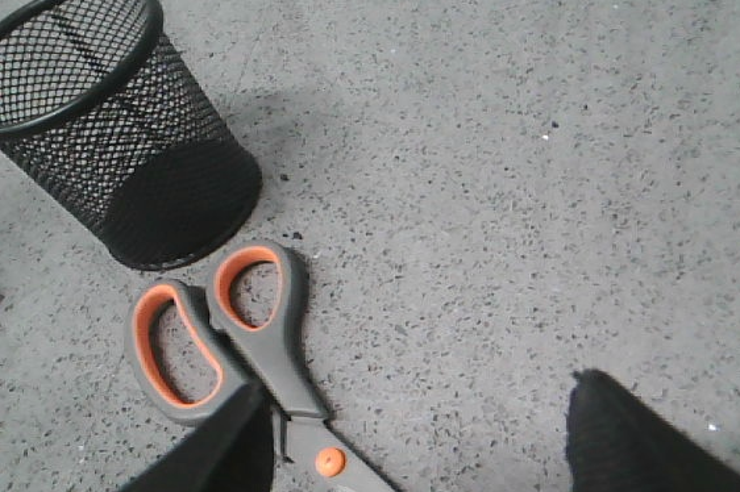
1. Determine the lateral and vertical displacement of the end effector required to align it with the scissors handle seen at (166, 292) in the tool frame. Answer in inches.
Left by 4.3 inches, down by 1.8 inches
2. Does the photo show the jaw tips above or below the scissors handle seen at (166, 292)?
Below
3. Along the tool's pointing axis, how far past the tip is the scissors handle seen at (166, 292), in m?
0.159 meters
